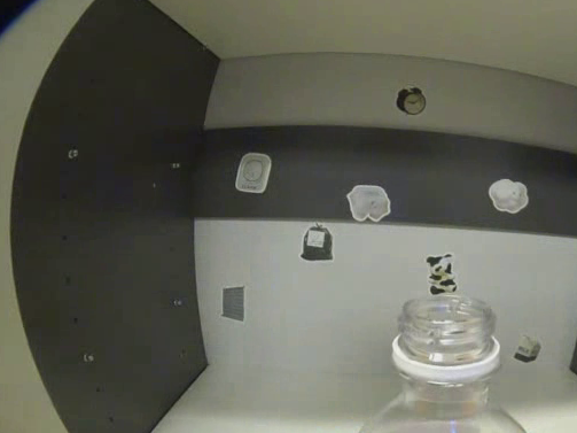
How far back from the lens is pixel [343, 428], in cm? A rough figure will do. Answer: 29 cm
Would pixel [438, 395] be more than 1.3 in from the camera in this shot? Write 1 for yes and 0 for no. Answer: 1
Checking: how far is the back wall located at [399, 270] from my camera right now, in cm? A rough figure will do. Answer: 40 cm
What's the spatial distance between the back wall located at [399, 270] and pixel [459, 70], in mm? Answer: 280 mm
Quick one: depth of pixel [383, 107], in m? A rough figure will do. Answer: 0.40 m
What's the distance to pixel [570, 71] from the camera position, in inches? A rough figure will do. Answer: 12 in
